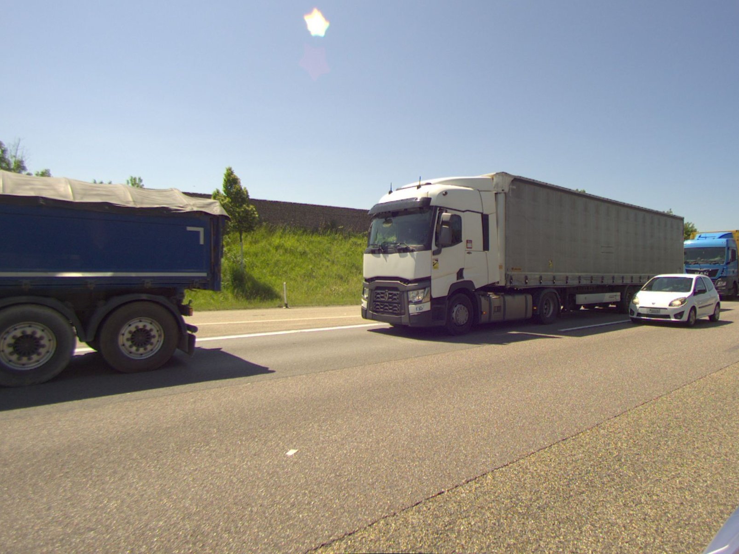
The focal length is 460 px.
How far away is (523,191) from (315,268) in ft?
54.0

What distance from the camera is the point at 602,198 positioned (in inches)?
579

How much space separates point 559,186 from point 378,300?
6.45 metres

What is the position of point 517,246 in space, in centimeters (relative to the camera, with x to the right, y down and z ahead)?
(392, -77, 1194)

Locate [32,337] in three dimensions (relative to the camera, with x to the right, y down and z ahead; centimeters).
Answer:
(-435, 75, 617)

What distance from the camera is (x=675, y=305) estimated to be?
12.4m

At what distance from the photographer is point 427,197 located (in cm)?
1043

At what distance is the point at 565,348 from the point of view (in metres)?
8.75

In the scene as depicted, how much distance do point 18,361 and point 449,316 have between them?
7.74 metres

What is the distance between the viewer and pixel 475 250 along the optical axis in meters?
11.0

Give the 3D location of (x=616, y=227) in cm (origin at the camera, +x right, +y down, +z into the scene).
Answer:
(864, -167, 1561)

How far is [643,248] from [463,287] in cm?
984

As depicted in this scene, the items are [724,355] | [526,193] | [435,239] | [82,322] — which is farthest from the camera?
[526,193]

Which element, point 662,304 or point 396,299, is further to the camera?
point 662,304

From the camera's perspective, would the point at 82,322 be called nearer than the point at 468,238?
Yes

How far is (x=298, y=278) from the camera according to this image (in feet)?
83.2

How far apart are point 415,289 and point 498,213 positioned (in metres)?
3.22

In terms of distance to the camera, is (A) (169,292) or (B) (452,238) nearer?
(A) (169,292)

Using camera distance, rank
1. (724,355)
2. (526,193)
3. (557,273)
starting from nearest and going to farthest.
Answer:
(724,355) < (526,193) < (557,273)

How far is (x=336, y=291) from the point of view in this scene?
2484 cm

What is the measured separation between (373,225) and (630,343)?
647 cm

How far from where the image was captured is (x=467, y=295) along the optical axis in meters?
10.9

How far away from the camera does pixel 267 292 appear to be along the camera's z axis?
2314 centimetres
